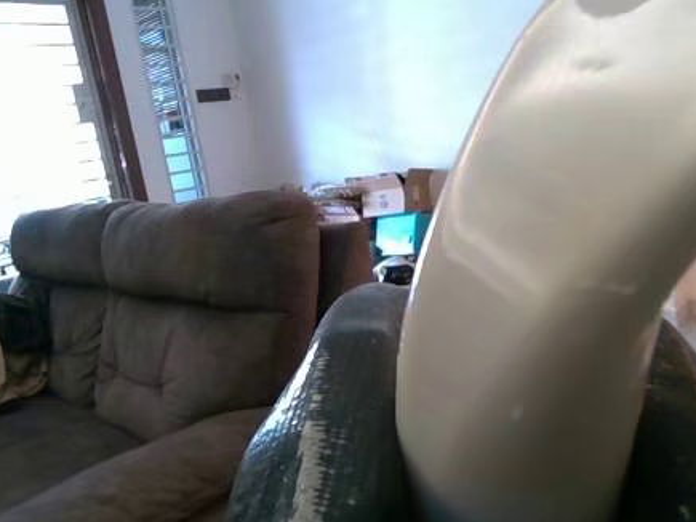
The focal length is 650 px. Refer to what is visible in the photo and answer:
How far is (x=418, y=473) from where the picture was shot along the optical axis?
2.31 inches

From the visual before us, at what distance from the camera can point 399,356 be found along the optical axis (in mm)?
63

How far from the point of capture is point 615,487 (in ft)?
0.19

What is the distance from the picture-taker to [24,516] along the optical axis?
97.3 centimetres

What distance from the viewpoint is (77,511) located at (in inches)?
37.76
